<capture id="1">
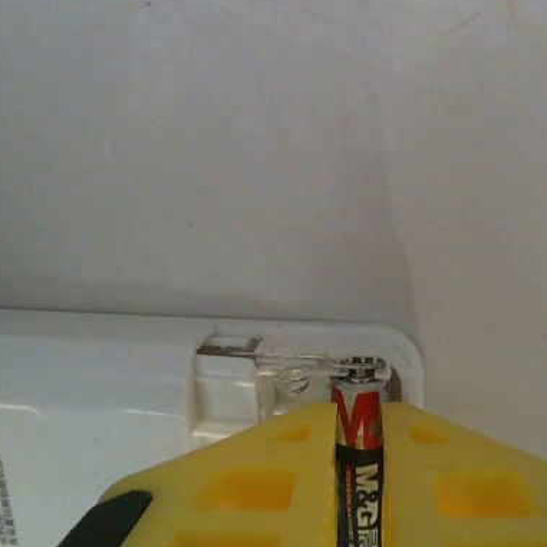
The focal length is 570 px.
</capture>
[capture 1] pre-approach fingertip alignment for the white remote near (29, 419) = 6cm left, 0cm up
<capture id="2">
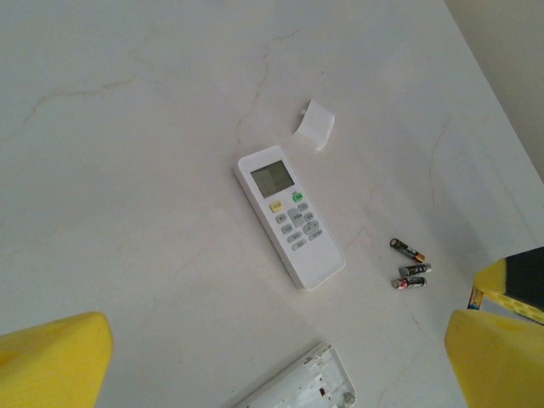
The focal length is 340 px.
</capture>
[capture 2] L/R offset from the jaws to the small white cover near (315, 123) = 4cm right
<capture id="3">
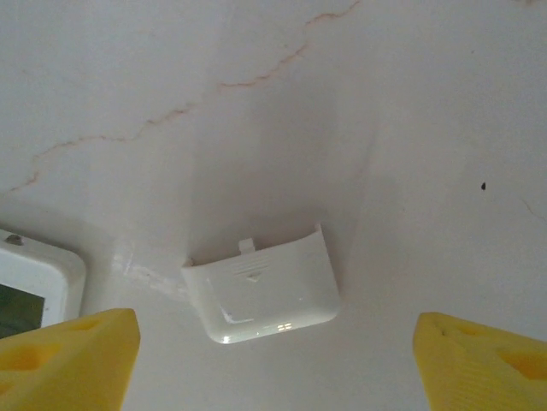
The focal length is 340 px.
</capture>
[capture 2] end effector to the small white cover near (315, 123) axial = 29cm
